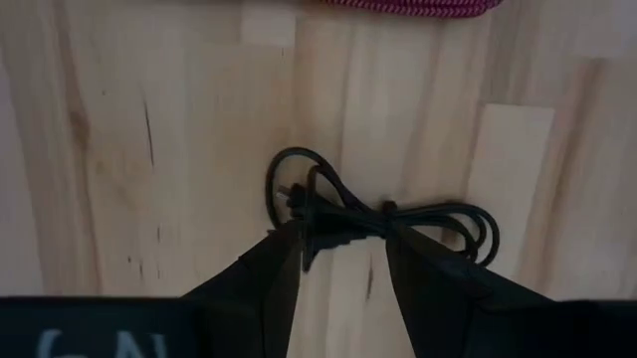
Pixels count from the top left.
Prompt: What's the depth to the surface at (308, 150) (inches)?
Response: ~5.9 inches

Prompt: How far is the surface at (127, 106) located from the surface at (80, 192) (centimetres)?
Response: ~4.5 centimetres

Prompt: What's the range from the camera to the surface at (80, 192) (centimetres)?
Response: ~14.2 centimetres

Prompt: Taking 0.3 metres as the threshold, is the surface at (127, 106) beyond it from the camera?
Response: No

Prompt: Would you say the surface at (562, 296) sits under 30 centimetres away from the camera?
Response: Yes

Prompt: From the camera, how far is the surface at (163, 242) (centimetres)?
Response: ~15.5 centimetres

